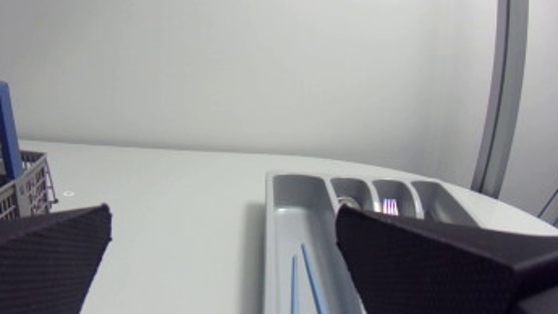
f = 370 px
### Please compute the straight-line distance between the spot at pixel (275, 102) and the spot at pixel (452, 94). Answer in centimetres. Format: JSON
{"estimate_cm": 45.9}

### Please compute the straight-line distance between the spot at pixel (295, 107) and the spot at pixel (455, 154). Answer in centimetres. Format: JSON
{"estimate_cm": 46.9}

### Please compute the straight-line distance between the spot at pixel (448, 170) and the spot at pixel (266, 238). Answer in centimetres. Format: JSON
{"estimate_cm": 73.3}

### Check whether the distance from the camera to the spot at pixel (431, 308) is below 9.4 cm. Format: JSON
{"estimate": true}

